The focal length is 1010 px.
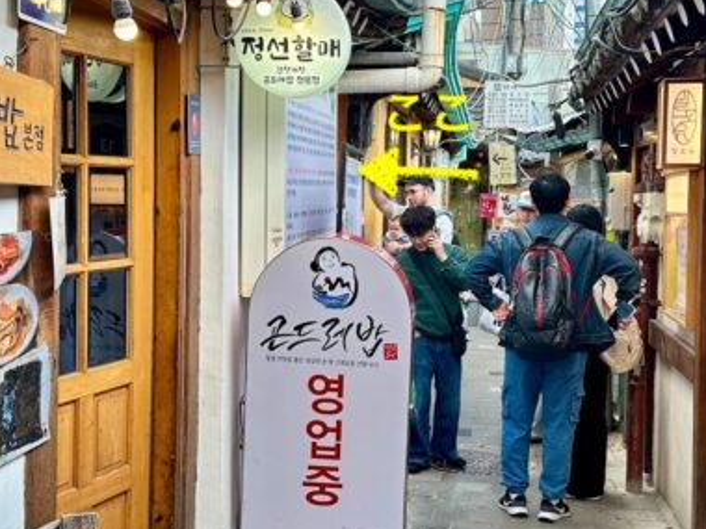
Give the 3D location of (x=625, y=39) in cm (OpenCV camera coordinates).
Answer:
(159, -131, 577)

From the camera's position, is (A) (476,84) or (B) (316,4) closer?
(B) (316,4)

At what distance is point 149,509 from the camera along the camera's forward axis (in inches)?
187

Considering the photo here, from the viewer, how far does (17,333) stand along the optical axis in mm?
3171

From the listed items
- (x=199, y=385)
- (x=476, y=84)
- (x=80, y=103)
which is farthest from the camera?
(x=476, y=84)

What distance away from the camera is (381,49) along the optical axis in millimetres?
8356

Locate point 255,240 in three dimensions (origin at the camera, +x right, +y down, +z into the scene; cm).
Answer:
(-50, -13, 528)

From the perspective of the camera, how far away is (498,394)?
36.3ft

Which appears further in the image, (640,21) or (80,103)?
(640,21)

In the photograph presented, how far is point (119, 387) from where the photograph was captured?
4474mm

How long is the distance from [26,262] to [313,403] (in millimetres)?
1814

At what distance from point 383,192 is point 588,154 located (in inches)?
155

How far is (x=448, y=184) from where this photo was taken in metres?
28.8

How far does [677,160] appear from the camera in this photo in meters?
5.70

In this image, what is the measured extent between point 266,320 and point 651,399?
394cm

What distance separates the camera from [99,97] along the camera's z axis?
4.28 metres

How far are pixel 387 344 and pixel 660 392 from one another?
343 cm

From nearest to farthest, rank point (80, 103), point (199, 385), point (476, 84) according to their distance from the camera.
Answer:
point (80, 103) → point (199, 385) → point (476, 84)

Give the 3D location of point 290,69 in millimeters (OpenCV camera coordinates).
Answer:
(-289, -916, 4718)

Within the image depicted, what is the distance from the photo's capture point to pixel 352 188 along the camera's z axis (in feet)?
30.6

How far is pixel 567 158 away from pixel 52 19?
15484mm

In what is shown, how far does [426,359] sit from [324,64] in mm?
3385

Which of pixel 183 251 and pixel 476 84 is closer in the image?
pixel 183 251
